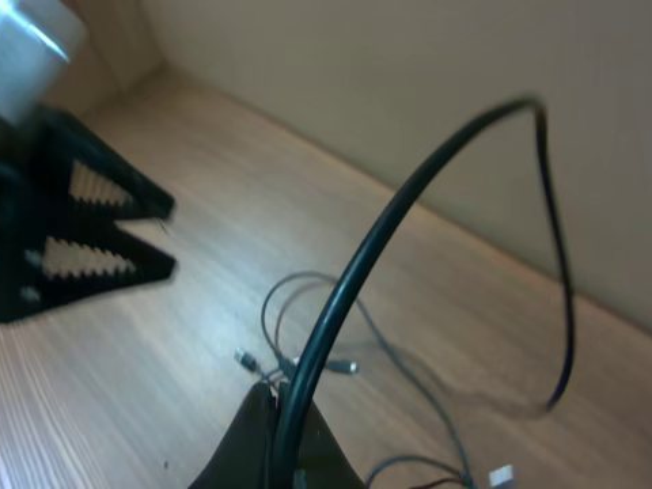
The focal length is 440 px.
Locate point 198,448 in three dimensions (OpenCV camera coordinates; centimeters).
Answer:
(-13.7, 22.0, 46.1)

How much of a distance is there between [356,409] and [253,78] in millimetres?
524

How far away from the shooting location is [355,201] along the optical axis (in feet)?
2.065

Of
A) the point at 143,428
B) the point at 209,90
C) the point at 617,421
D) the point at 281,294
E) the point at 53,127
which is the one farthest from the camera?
the point at 209,90

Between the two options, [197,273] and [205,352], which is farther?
[197,273]

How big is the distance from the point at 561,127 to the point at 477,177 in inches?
4.71

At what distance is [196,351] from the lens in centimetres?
52.4

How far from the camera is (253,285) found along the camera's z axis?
569 mm

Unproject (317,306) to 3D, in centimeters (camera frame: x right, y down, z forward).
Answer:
(-1.2, 7.6, 54.4)

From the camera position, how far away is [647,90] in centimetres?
34.3

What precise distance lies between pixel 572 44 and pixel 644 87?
5.9 cm

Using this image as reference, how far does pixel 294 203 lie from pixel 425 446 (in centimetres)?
35.5

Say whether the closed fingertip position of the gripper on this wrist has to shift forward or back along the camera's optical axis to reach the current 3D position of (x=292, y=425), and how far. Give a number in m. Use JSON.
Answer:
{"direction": "back", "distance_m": 0.023}

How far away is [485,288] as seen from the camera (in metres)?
0.536

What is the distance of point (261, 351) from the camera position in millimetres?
517

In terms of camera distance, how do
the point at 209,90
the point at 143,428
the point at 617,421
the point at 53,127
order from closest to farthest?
the point at 53,127 < the point at 617,421 < the point at 143,428 < the point at 209,90

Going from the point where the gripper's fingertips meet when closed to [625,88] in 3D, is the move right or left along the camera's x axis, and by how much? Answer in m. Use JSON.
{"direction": "right", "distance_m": 0.233}

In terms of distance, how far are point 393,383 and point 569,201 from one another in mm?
255

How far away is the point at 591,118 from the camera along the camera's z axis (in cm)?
38.4

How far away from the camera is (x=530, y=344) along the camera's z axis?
1.622 ft

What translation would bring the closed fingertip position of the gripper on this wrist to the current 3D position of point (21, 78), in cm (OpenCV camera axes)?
(-9.8, -9.4, 5.0)

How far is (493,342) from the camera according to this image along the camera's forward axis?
499mm

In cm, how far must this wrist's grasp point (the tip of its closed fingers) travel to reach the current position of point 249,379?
42.9

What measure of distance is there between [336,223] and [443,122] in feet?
0.629

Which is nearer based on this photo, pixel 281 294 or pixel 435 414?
pixel 435 414

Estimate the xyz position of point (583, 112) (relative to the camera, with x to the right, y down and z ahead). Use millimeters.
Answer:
(211, -110, 385)
